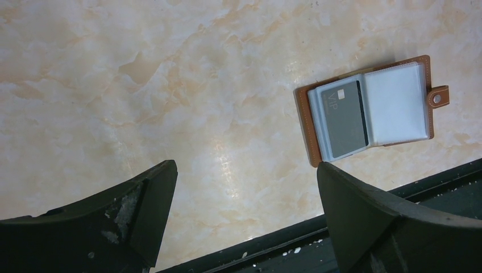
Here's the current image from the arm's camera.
Suppose two copies of the grey credit card at pixel column 342, row 96 slid sideways at the same speed in opposite directions. Which way, left or right, is the one that exits the photo first going?
=> right
If this photo were flipped top-to-bottom, on which side of centre would the card holder at pixel column 406, row 103 be: right or left?
=> right
If the photo were flipped horizontally, which side would the grey credit card at pixel column 342, row 96 be on, right or left?
=> left
To move the card holder at pixel column 406, row 103 closer to the middle of the picture, which way would it have to go, right or left?
=> left
